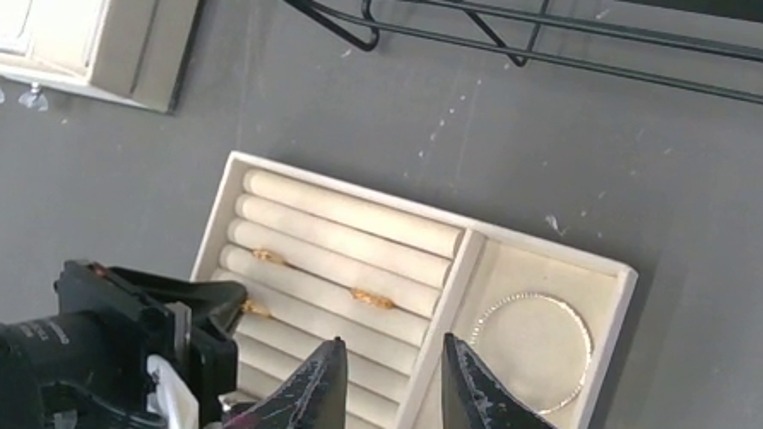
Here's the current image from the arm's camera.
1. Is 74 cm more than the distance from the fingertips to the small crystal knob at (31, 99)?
Yes
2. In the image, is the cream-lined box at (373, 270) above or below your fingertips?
Above
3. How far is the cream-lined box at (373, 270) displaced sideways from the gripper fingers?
1.5 cm left
